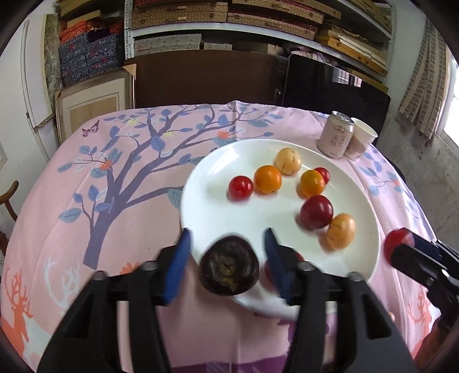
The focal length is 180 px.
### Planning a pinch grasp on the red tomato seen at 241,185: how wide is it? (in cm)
2.9 cm.

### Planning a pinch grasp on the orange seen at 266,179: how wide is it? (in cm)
3.6 cm.

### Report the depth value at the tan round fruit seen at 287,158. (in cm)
24.5 cm.

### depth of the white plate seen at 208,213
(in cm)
19.7 cm.

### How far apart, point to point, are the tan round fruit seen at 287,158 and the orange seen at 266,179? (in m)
0.060 m.

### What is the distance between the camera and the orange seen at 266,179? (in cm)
21.4 cm.

